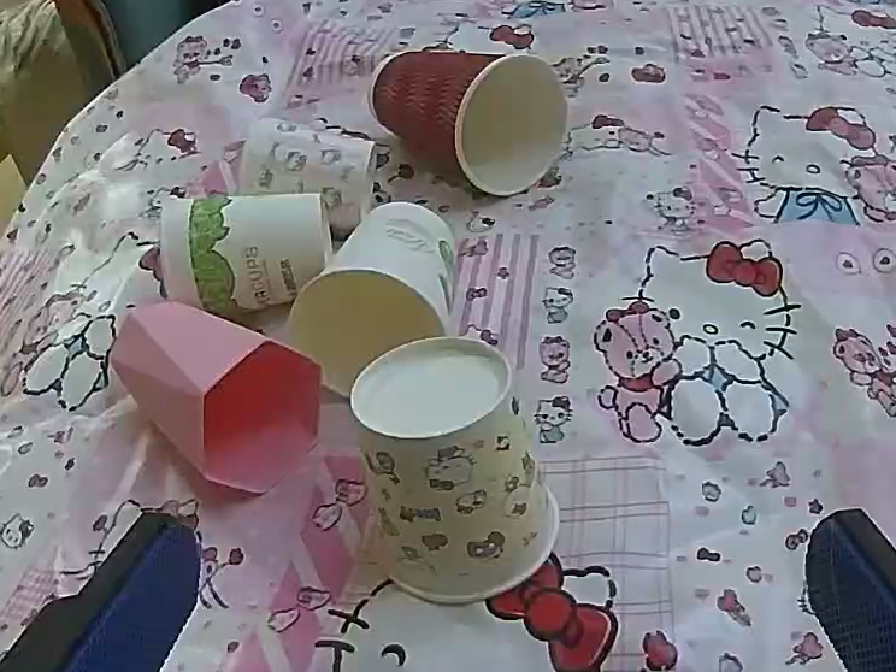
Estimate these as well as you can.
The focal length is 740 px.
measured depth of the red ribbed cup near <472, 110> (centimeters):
40.9
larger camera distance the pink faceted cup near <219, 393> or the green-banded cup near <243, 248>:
green-banded cup
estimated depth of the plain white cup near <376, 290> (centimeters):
29.6
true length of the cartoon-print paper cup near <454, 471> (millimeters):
93
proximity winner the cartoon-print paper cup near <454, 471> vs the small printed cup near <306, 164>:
cartoon-print paper cup
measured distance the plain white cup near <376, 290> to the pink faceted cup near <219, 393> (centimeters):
7.5
